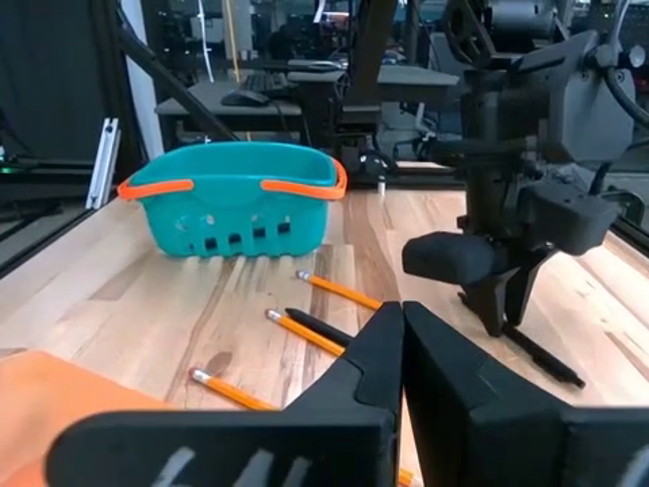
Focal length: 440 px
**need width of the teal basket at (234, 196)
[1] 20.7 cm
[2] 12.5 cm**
1

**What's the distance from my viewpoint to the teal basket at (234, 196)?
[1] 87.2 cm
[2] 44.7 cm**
2

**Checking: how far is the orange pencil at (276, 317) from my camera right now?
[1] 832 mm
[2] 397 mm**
2

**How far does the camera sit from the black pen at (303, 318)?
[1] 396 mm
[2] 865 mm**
1

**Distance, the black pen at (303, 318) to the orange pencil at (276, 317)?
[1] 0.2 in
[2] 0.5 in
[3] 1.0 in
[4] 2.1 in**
3

